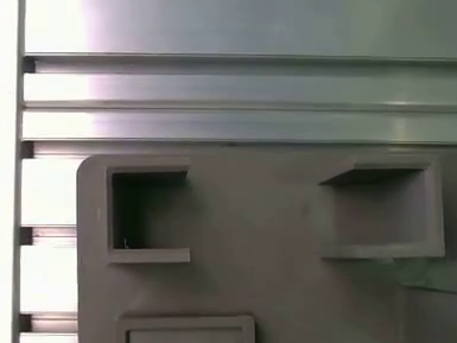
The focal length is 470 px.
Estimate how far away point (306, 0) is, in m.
0.221
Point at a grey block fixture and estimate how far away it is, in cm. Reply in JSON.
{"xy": [381, 214], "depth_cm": 20.6}
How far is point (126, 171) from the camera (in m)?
0.173
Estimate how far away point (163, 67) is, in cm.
22.0
